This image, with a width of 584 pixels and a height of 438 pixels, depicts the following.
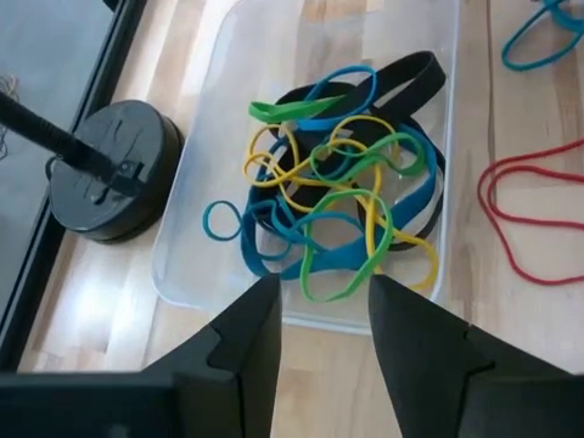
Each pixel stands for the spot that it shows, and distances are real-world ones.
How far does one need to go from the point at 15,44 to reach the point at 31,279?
10.268ft

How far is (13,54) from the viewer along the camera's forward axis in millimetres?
2629

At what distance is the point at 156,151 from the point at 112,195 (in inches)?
1.93

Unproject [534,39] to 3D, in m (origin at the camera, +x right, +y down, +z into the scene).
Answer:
(0.150, -0.111, 0.242)

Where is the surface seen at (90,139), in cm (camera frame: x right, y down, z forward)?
(-17.8, -7.0, 34.6)

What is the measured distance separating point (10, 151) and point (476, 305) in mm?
2670

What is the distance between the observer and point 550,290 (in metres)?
0.191

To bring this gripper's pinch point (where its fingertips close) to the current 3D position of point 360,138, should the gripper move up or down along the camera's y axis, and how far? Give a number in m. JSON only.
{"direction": "up", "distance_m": 0.067}

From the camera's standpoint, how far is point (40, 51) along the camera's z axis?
8.174 feet

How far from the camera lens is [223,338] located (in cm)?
6.8

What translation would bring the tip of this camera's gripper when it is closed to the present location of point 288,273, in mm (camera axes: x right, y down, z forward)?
(-12, 12, 125)

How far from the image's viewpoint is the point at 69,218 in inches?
12.50

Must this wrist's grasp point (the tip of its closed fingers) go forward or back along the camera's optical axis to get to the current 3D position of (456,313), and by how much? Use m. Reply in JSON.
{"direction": "forward", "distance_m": 0.095}

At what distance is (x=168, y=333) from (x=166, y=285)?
3.7 centimetres

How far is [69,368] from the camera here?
0.303 metres

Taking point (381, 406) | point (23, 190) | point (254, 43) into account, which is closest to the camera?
point (381, 406)

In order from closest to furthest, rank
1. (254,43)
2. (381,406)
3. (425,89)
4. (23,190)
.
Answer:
(381,406), (425,89), (254,43), (23,190)

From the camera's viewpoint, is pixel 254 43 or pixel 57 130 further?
pixel 254 43

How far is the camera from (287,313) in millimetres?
244

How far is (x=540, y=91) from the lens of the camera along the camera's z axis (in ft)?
0.751

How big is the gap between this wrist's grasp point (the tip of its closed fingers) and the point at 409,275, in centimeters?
12.5

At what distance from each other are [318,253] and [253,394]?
157 mm

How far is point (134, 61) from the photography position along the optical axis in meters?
0.424

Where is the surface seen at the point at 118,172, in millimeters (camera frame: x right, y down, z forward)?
(-139, -37, 314)

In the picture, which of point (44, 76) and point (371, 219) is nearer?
point (371, 219)

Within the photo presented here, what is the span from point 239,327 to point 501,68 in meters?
0.249

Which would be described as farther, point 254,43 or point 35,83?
point 35,83
